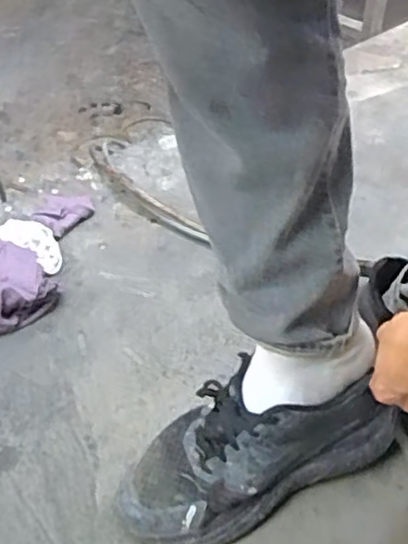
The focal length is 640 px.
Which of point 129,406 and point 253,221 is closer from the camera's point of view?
point 253,221

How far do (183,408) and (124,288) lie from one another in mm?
202

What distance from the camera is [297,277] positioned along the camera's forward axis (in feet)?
1.730

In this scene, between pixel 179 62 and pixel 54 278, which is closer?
pixel 179 62

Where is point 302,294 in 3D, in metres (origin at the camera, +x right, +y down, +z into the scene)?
(0.081, 0.018, 0.535)

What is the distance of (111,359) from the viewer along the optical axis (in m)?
0.779

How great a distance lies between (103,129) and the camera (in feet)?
7.369

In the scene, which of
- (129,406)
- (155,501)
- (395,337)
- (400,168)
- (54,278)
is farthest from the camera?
(400,168)

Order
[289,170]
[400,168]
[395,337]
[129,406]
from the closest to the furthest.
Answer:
[289,170], [395,337], [129,406], [400,168]

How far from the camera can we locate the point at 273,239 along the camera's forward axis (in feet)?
1.669

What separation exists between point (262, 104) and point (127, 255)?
1.634 feet

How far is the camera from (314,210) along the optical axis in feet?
1.678

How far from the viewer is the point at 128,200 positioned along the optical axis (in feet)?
3.264

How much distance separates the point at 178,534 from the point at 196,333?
0.261 metres

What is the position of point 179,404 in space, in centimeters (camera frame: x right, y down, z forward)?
(-2.8, 14.9, 73.7)

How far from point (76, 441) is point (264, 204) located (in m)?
0.367

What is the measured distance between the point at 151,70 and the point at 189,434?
204.1cm

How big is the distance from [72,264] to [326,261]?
469 mm

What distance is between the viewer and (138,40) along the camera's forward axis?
8.846 feet

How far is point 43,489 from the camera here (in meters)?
0.662

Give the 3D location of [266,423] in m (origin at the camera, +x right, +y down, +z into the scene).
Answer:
(0.056, 0.135, 0.596)

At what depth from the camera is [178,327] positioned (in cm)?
81.6
